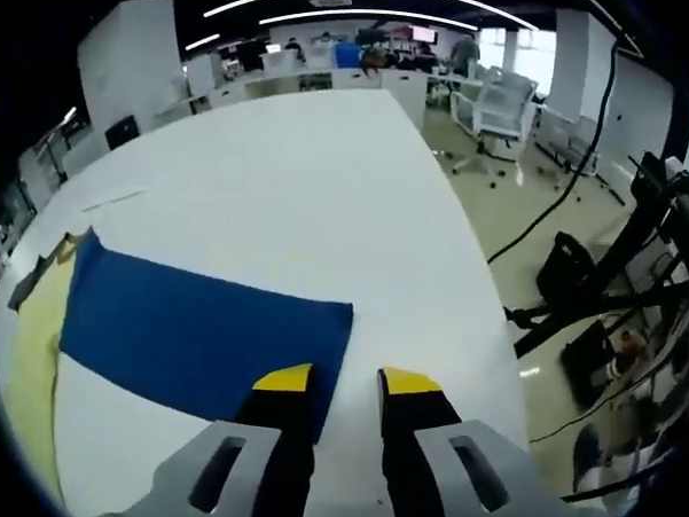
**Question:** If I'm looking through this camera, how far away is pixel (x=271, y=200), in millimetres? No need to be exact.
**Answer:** About 232 mm.

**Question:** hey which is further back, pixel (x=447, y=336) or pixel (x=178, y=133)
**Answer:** Pixel (x=178, y=133).

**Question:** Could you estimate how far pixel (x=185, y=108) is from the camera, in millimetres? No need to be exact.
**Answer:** It's about 2038 mm away.

